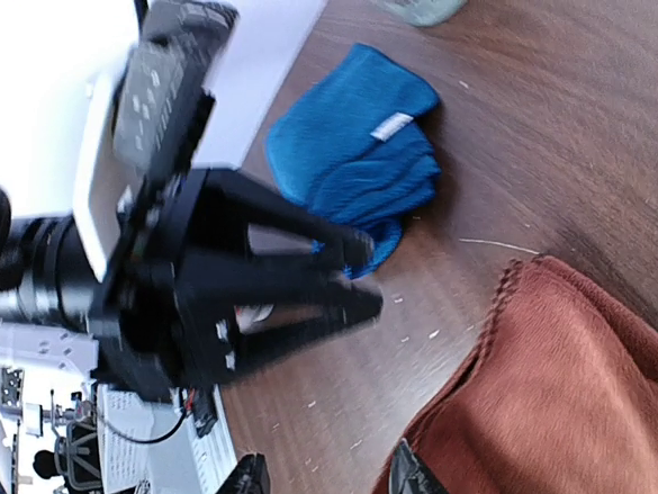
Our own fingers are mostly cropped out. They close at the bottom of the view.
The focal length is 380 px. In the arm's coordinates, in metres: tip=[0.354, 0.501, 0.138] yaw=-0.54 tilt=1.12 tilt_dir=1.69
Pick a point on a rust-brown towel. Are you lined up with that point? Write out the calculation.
Rust-brown towel: at (549, 436)
Going straight down, the gripper lands at: (483, 441)
Error right in the picture: about 0.027 m
Error up in the picture: about 0.000 m
Picture right, in the arm's axes = (cos(yaw), sin(yaw)) = (cos(-0.54), sin(-0.54)) = (0.858, -0.514)
Picture up, in the arm's axes = (-sin(yaw), cos(yaw)) = (0.514, 0.858)
Move = error right * picture right + error up * picture up = 0.027 * (0.858, -0.514) + 0.000 * (0.514, 0.858) = (0.023, -0.014) m
New position = tip + move = (0.354, 0.501) + (0.023, -0.014) = (0.377, 0.487) m
Distance to move = sqrt(0.023^2 + (-0.014)^2) = 0.027 m
Lined up (within 0.02 m)? 0.027 >= 0.02, so no
